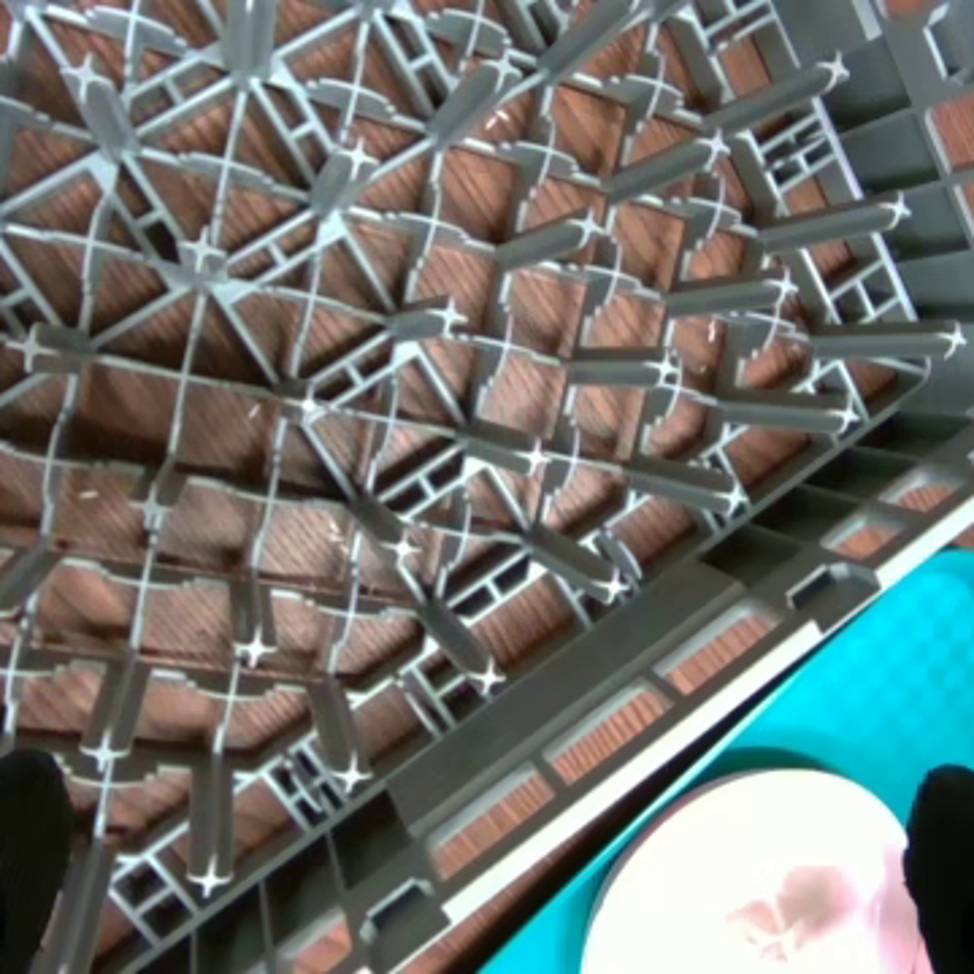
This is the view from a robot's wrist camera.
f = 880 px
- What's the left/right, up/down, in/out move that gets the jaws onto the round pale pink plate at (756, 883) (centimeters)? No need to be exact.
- right: 13 centimeters / down: 28 centimeters / forward: 22 centimeters
